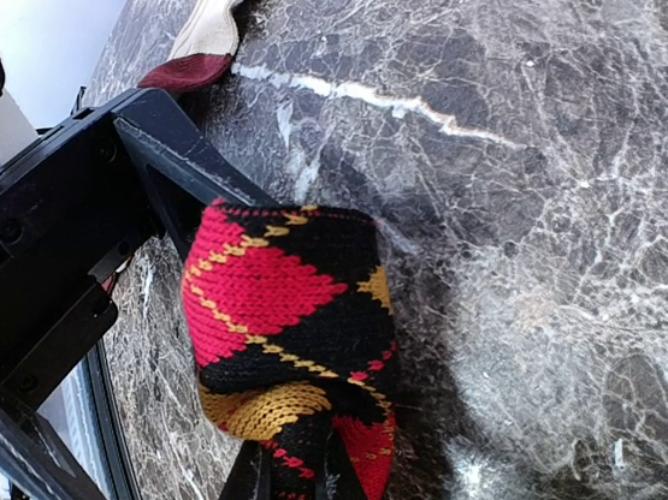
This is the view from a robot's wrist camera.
tool tip to the argyle sock at (284,309), distance please
Answer: That's about 1.8 inches.
